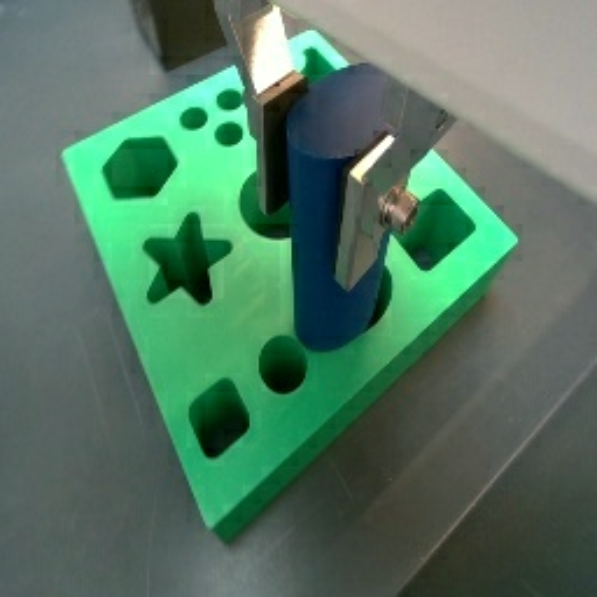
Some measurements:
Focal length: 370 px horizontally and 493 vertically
please estimate depth for point (143, 500)
[A] 11.6 cm [B] 21.7 cm
=> [B] 21.7 cm
please estimate depth for point (271, 131)
[A] 7.2 cm [B] 47.9 cm [C] 25.5 cm [D] 13.6 cm
=> [D] 13.6 cm
please estimate depth for point (124, 544)
[A] 11.1 cm [B] 20.7 cm
=> [B] 20.7 cm
please estimate depth for point (367, 348)
[A] 94.0 cm [B] 20.6 cm [C] 44.0 cm [D] 9.6 cm
=> [B] 20.6 cm
please estimate depth for point (397, 364)
[A] 21.9 cm [B] 34.6 cm
=> [A] 21.9 cm
please estimate depth for point (19, 350)
[A] 25.5 cm [B] 13.4 cm
=> [A] 25.5 cm
What is the true 3D distance from point (143, 500) to point (124, 544)?
[A] 3.3 cm [B] 1.9 cm
=> [B] 1.9 cm
Quick one: depth of point (201, 61)?
[A] 18.9 cm [B] 39.8 cm
=> [B] 39.8 cm
